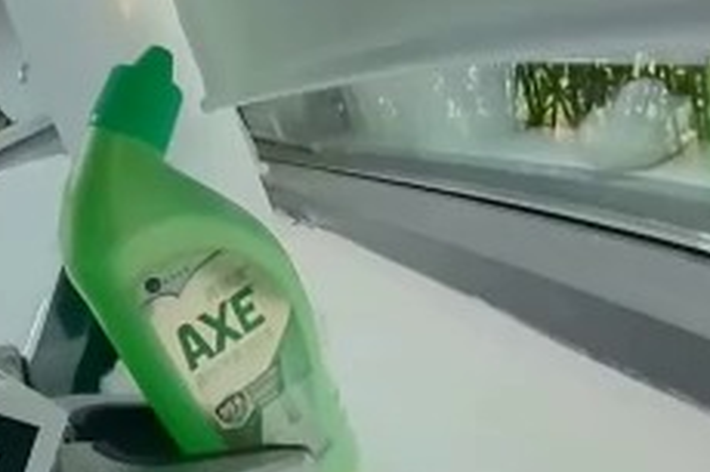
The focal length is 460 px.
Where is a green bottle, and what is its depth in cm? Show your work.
Position in the image: (205, 310)
Opposite edges: (117, 345), (282, 249)
Apparent span = √((282 − 117)² + (345 − 249)²) = 191 px
Actual span ≈ 7.7 cm
Depth = focal length × actual span / apparent span = 460 × 7.7 / 191 = 18.5 cm
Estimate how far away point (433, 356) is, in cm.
32.9
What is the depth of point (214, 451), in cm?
18.7
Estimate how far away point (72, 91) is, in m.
0.44
